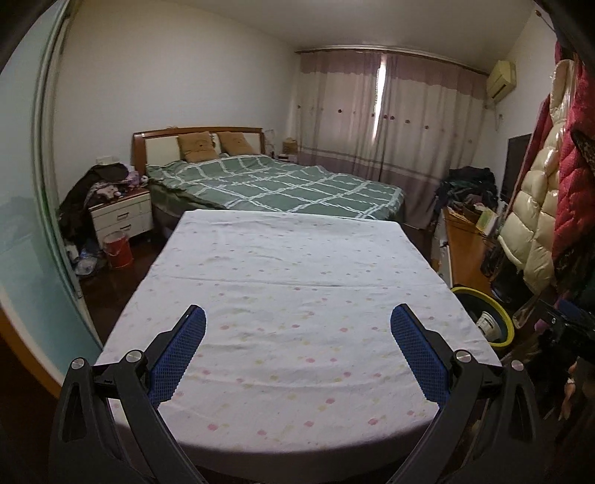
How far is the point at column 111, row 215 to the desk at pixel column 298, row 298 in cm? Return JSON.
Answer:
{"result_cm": 187}
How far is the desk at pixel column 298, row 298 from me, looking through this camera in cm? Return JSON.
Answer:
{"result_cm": 37}
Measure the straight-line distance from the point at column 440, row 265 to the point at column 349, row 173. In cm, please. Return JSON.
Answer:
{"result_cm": 233}
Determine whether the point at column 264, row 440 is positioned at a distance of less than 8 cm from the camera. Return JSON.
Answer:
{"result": false}
